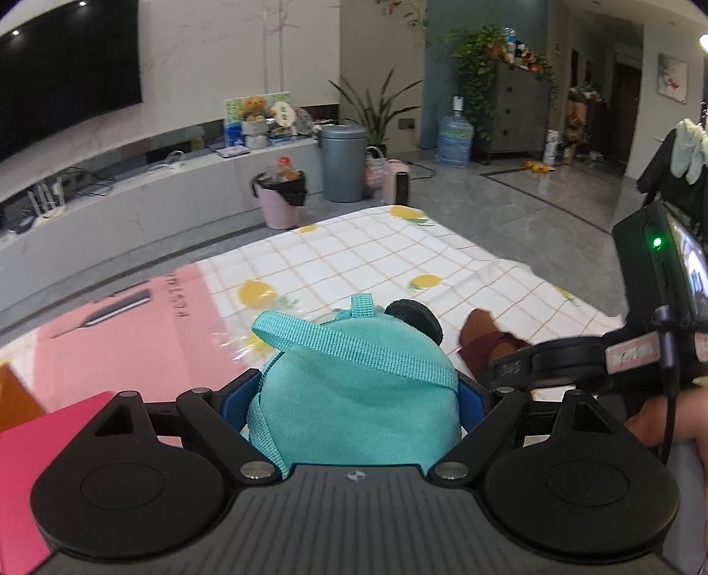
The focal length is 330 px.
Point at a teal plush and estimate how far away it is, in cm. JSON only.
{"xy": [354, 398], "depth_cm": 10.5}
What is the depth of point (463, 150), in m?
2.241
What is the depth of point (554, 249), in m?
1.340
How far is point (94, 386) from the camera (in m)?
0.263
